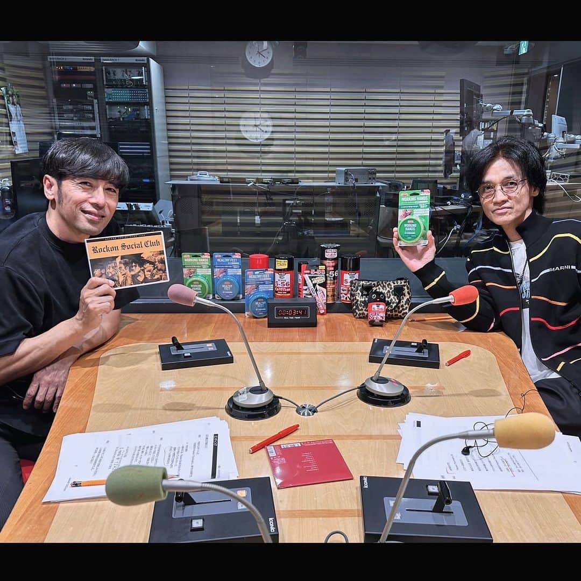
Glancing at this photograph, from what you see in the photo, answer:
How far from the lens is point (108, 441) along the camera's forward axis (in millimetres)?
1224

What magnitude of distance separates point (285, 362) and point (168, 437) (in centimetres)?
53

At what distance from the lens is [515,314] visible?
1.91 meters

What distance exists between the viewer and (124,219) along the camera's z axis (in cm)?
396

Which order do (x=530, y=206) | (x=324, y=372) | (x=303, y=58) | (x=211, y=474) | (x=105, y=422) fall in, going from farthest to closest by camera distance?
(x=303, y=58) → (x=530, y=206) → (x=324, y=372) → (x=105, y=422) → (x=211, y=474)

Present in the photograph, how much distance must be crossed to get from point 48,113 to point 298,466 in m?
4.12

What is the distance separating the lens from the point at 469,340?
1884 mm

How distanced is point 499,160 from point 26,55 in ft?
12.7

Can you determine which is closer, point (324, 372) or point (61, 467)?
point (61, 467)

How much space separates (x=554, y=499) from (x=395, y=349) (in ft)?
2.40

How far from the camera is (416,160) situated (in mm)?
5672

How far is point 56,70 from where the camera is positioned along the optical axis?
411 cm

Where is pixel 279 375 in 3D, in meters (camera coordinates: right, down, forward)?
(-0.04, 0.27, 1.58)

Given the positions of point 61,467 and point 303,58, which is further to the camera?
point 303,58

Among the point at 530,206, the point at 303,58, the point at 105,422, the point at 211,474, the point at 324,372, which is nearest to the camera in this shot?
the point at 211,474

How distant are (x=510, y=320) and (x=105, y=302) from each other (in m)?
1.51

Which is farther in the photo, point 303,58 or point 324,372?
point 303,58

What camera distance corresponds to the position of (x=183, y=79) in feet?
16.8

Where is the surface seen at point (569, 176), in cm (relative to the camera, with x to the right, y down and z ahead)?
(240, -99, 420)

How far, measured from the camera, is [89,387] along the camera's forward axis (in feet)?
4.91

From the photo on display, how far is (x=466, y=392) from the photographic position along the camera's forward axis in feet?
4.83

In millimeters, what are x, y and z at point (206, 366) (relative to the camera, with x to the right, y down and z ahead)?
(-284, 257, 1657)

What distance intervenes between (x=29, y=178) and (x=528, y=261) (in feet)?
9.13
